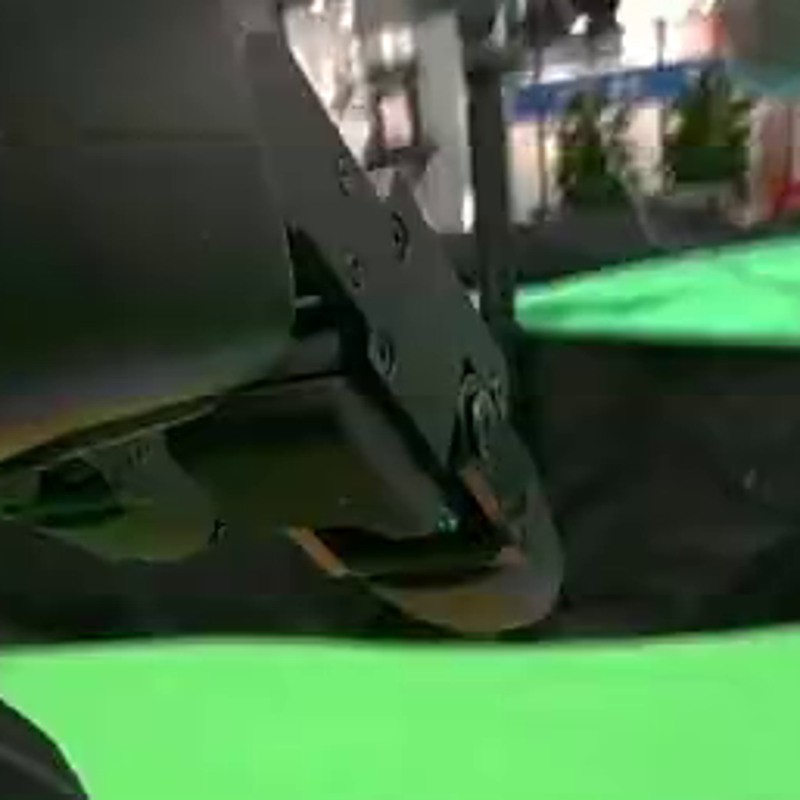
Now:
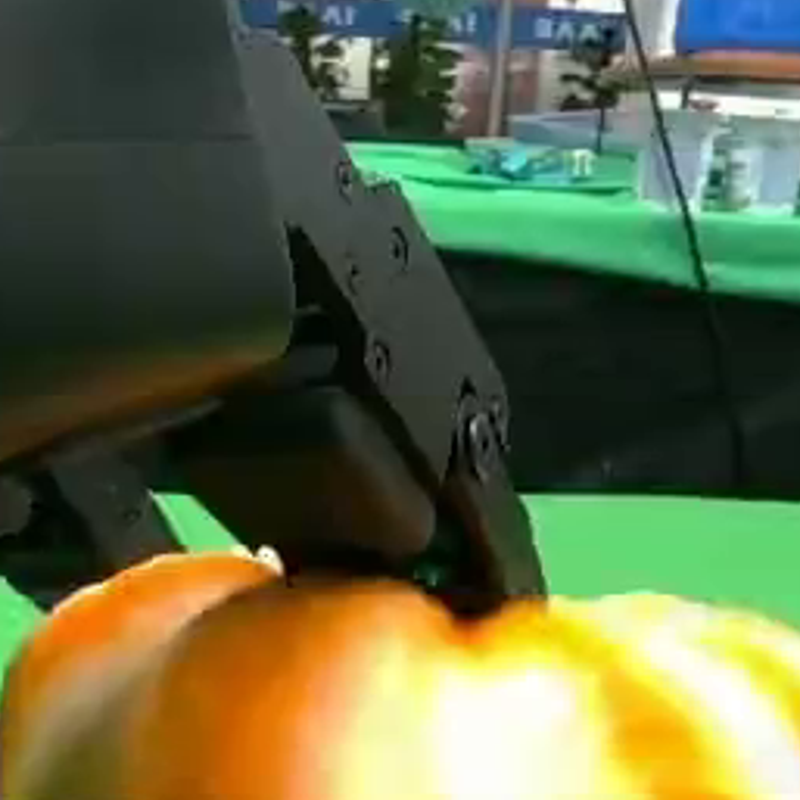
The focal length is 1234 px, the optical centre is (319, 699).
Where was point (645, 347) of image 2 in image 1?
out of view
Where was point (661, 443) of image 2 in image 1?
out of view
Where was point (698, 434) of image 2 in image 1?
out of view
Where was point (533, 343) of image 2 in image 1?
out of view
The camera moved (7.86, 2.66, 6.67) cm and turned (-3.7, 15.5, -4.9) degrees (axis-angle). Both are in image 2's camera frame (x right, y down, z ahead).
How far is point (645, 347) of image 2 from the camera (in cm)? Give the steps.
Match in image 1: out of view, so can't triangulate
Depth by eye ≈ 80.5 cm
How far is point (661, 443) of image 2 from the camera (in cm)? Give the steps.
Match in image 1: out of view, so can't triangulate
Depth by eye ≈ 83.1 cm
